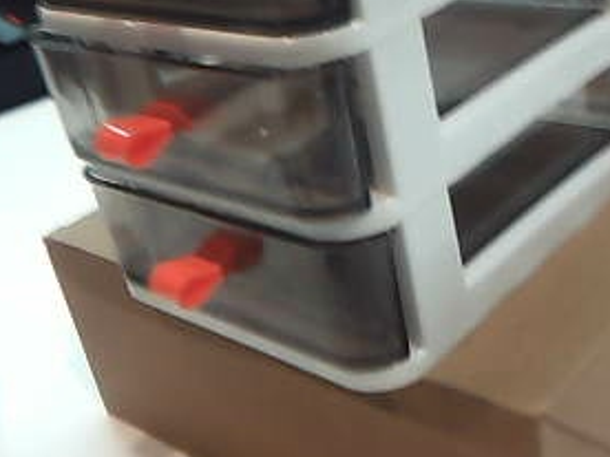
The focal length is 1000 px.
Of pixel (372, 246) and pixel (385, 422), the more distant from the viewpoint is pixel (385, 422).
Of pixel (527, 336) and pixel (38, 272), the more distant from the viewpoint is pixel (38, 272).
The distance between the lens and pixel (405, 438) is 310mm.
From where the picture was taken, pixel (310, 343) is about 298mm away.
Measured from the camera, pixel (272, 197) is 275mm away.
